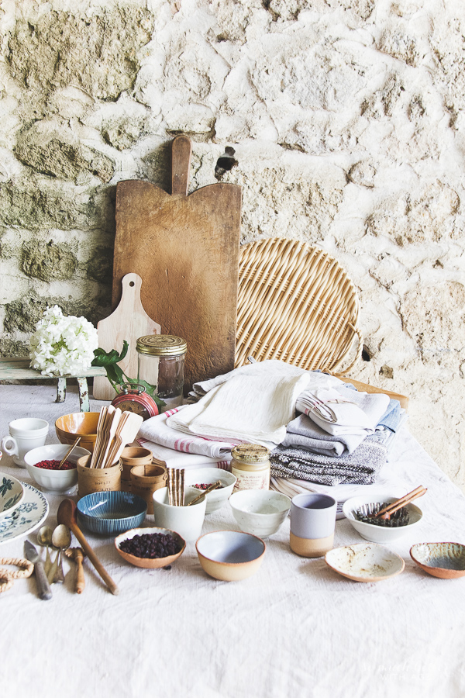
* **width (the round woven rattan tray):** 0.36 m
* **approx. length of the shallow ceramic dish @ (365, 562):** 0.12 m
* **the shallow ceramic dish @ (365, 562) distance to camera:** 1.14 m
* **farther one between the white folded towel @ (246, 405) and the round woven rattan tray:** the round woven rattan tray
